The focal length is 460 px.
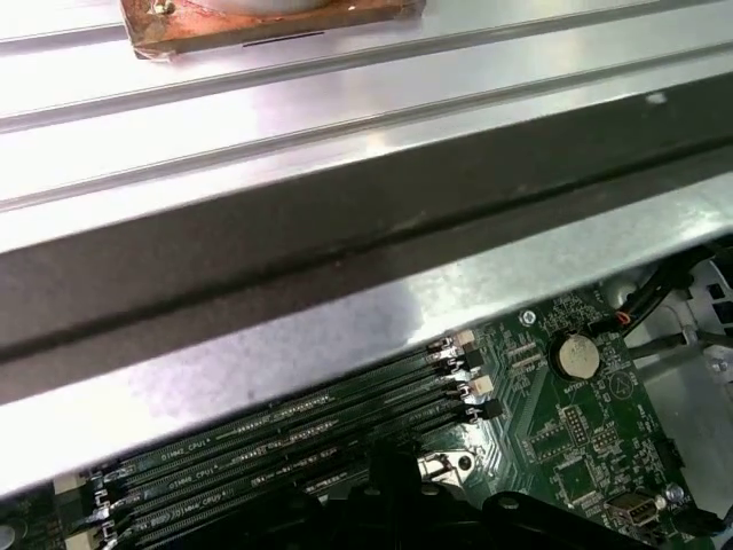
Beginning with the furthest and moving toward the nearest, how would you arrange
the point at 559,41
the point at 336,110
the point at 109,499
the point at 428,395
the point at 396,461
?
the point at 559,41 > the point at 336,110 > the point at 428,395 > the point at 109,499 > the point at 396,461

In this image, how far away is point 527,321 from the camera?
20.7 centimetres

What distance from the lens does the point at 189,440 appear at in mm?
167

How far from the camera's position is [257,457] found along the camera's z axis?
175 mm

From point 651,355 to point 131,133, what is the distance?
0.283m

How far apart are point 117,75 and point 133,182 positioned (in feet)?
0.189

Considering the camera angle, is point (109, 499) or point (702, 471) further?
point (702, 471)

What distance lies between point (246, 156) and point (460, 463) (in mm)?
171

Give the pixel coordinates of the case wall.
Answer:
(345, 229)

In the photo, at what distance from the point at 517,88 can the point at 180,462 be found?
9.80 inches

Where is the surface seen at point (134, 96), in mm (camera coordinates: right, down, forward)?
(-111, -89, 217)

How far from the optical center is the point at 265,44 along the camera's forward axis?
234mm

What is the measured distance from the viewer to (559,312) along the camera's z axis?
21.3cm

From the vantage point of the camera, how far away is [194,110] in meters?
0.221

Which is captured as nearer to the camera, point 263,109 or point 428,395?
point 428,395

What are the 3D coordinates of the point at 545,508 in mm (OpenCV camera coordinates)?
(41, 51, 102)

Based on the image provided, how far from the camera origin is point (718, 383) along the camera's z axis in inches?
9.25

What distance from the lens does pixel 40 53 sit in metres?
0.215
